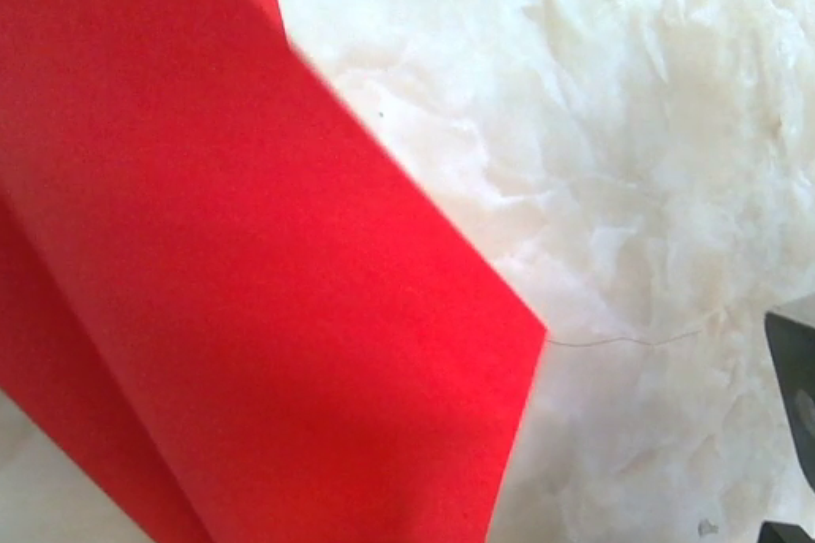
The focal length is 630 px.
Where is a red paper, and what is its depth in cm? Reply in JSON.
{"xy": [187, 262], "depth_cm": 8.4}
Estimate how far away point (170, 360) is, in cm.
8.4
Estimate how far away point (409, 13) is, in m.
0.12
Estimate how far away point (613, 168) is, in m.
0.17
